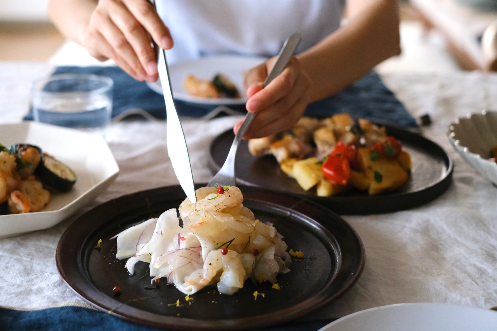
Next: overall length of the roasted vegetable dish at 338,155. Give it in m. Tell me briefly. Looks like 0.157 m.
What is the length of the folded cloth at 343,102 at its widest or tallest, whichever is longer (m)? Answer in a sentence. I make the folded cloth at 343,102 about 0.478 m.
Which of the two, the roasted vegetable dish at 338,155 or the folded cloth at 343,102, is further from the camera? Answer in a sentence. The folded cloth is further away.
